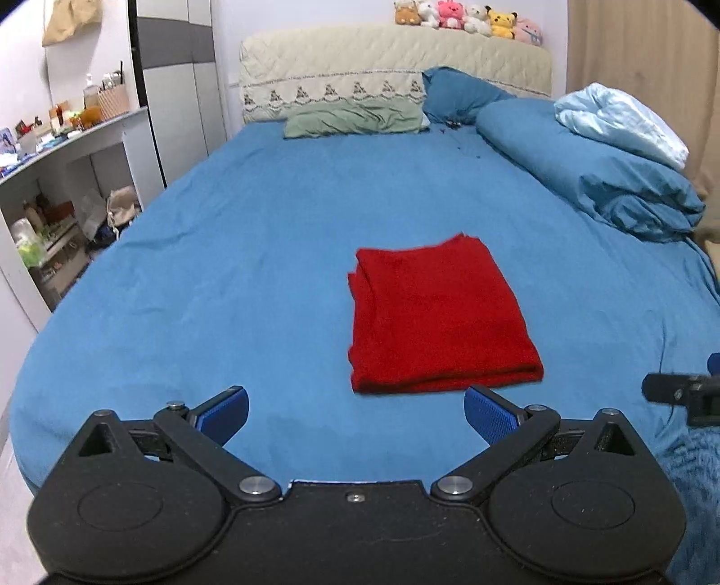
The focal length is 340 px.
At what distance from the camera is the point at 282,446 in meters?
0.28

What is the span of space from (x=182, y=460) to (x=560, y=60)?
207.9 centimetres

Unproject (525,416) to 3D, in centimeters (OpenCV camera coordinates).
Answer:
(5.3, 3.4, 8.7)

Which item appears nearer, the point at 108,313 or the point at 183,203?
the point at 108,313

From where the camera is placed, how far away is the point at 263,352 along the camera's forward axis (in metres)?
0.37

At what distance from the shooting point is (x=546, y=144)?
72.9 cm

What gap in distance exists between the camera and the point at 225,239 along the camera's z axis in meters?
0.59

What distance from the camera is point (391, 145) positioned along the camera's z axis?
105.0 cm

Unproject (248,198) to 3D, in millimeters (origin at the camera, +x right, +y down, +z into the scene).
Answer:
(-260, -266, 744)

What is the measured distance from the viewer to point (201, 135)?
4.438 ft

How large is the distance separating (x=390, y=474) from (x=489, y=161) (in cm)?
99.1

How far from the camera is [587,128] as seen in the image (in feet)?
2.00

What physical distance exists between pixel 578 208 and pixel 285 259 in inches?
26.59

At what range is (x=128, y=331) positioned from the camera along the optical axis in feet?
1.31

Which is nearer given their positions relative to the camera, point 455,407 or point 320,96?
point 455,407

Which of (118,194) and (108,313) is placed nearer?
(108,313)

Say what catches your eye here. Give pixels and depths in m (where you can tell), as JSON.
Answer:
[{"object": "blue bed sheet", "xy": [234, 270], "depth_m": 0.507}, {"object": "red garment", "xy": [437, 315], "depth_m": 0.383}, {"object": "rolled blue duvet", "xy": [599, 176], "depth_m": 0.549}, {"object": "blue pillow", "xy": [459, 92], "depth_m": 1.279}, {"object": "pale blue blanket", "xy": [621, 122]}, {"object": "green pillow", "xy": [356, 119], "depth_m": 1.216}]

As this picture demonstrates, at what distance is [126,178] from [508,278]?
1.24 metres
